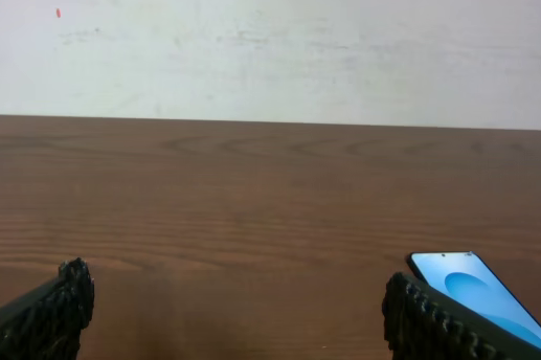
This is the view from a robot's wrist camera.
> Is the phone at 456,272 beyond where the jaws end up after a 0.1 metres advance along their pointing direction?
yes
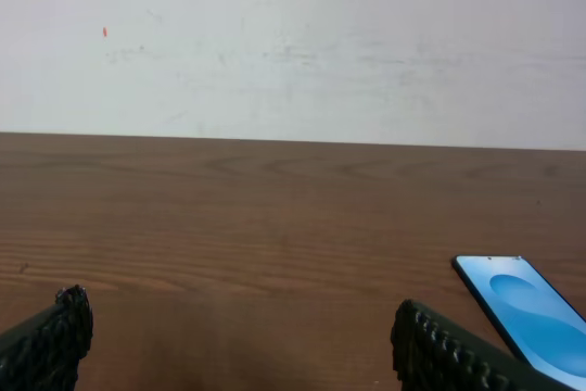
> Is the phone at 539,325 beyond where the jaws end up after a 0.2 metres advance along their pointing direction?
no
